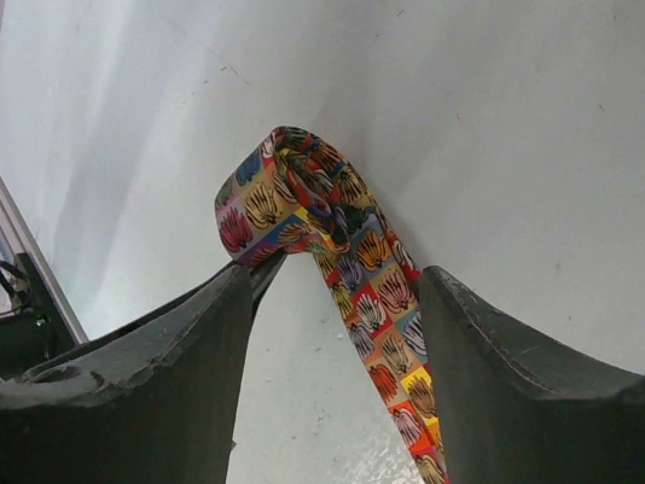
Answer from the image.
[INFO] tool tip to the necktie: 3.0 in
